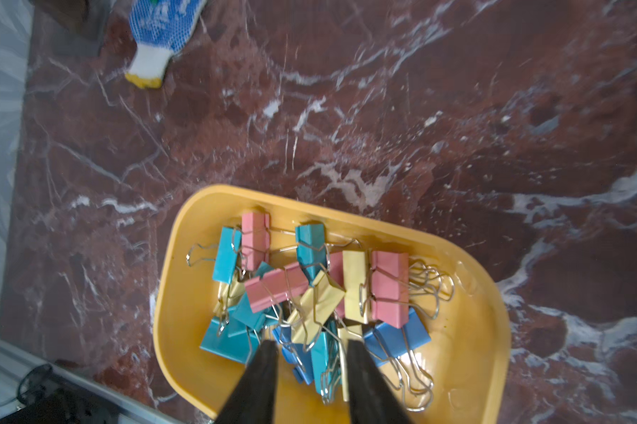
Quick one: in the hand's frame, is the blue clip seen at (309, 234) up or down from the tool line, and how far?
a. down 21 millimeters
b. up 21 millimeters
a
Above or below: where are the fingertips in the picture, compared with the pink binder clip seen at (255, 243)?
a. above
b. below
b
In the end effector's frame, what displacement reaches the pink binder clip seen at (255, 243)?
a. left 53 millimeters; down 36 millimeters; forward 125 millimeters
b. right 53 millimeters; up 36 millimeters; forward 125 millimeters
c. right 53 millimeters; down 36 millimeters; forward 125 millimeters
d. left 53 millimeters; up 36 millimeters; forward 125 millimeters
a
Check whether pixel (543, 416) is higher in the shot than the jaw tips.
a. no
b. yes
a
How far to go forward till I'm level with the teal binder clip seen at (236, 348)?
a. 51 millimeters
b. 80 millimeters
b
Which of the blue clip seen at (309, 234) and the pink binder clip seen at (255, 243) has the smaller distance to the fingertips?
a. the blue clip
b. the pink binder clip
a
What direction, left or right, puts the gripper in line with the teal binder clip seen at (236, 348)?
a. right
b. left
b
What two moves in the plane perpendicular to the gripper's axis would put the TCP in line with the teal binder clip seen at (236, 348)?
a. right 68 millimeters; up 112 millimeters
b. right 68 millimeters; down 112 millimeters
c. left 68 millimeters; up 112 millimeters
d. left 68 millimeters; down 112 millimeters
d
